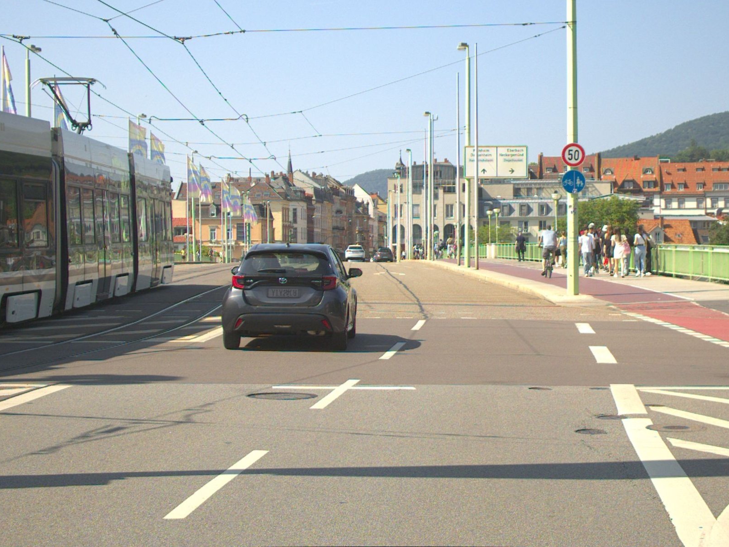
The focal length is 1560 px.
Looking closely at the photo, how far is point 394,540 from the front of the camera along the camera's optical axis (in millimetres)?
8039

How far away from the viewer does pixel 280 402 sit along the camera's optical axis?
14.8 metres

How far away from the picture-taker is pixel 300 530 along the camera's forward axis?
828cm

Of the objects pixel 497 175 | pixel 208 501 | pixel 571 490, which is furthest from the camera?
pixel 497 175

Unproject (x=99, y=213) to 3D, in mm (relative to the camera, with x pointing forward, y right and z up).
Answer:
(31393, -5336, 1205)

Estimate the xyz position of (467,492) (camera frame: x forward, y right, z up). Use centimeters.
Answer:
(959, 63, -134)

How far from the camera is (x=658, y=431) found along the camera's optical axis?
1295cm

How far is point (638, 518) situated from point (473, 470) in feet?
6.61

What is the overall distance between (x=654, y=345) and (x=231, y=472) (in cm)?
1403

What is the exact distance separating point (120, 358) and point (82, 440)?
7.92 metres

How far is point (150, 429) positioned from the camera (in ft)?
41.5

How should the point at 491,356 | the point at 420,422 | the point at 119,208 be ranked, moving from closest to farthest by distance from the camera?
1. the point at 420,422
2. the point at 491,356
3. the point at 119,208

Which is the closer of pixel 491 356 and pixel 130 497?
pixel 130 497

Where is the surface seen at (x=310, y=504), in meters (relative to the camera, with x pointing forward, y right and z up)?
(9.07, -0.31, -1.33)

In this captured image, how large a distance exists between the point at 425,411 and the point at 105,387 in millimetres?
3611

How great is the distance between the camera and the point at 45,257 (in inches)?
1038

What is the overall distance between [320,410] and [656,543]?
6557 millimetres

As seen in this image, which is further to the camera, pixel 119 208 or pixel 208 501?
pixel 119 208

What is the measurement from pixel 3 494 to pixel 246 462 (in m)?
1.90

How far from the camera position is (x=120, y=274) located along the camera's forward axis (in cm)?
3401

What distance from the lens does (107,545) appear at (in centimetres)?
782

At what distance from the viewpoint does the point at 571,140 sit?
38.5 m

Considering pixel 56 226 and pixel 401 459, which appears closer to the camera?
pixel 401 459
